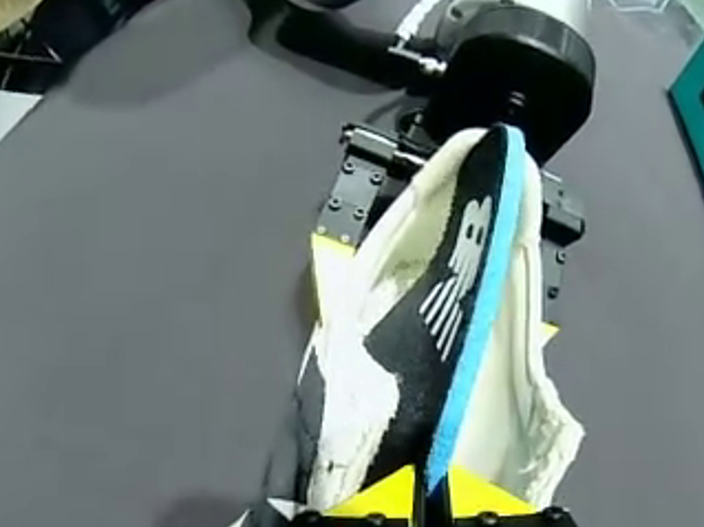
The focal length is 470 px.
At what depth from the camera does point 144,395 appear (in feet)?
0.680

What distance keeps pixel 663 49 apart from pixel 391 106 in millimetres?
584

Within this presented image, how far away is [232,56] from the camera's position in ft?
1.215

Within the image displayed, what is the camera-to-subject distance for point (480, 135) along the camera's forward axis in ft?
0.499

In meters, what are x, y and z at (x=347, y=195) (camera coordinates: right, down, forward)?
(-0.002, -0.032, 0.215)

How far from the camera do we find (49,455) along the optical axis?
0.595 feet

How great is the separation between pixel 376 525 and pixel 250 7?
481mm

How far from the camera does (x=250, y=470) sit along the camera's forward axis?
195 mm

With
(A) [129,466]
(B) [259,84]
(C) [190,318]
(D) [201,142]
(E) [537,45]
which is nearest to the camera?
(E) [537,45]

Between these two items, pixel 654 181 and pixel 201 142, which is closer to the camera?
pixel 201 142

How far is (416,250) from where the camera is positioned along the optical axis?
0.539ft

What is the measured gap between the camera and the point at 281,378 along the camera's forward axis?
0.222 meters

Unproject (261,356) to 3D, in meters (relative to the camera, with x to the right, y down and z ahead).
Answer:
(-0.046, 0.045, 0.227)

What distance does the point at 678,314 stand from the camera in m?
0.276

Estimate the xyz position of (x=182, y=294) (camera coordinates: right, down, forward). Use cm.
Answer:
(-9.2, 1.5, 24.1)

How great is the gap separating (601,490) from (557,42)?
0.733 feet

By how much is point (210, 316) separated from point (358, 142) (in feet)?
0.378

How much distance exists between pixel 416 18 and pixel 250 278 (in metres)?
0.183

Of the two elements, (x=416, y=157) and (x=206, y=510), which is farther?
(x=416, y=157)

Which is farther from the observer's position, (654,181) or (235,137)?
(654,181)

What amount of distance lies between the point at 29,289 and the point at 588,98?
12.07 inches

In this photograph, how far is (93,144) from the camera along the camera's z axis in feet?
0.968

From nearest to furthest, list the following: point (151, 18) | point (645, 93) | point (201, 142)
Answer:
point (201, 142)
point (151, 18)
point (645, 93)
